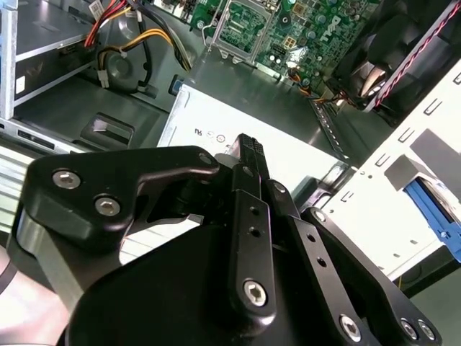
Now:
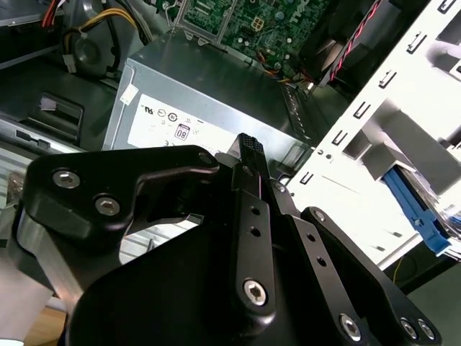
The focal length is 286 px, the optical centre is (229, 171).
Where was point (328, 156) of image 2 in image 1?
[370, 177]
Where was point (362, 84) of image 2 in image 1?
[407, 111]
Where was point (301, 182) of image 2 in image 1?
[341, 199]
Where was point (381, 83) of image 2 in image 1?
[426, 111]
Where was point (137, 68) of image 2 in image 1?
[190, 93]
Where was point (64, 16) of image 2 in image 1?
[100, 34]
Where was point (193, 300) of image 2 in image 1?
on the gripper
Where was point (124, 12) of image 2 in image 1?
[162, 32]
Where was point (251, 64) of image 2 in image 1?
[280, 79]
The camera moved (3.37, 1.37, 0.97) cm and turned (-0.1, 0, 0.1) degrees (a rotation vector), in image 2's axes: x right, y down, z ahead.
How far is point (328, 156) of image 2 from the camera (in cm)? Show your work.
Match in image 1: (370, 177)
Lens distortion: small
Corrected for the turn = (370, 177) rotated by (0.1, 0, -0.1) degrees = (370, 176)
Disparity in x = 370 - 328 = 42 px
Pixels from centre = 370 - 229 = 141 px
Depth = (focal length · move right - pixels from centre · move ahead) / disparity = (286 · 3.37 - 141 · 0.97) / 42 = (963.82 - 136.77) / 42 = 827.05 / 42 = 19.7 cm
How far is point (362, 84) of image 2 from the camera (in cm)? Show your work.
Match in image 1: (407, 111)
Lens distortion: small
Corrected for the turn = (407, 111) rotated by (0.1, 0, -0.1) degrees = (407, 110)
Disparity in x = 407 - 362 = 45 px
Pixels from centre = 407 - 229 = 178 px
Depth = (focal length · move right - pixels from centre · move ahead) / disparity = (286 · 3.37 - 178 · 0.97) / 45 = (963.82 - 172.66) / 45 = 791.16 / 45 = 17.6 cm
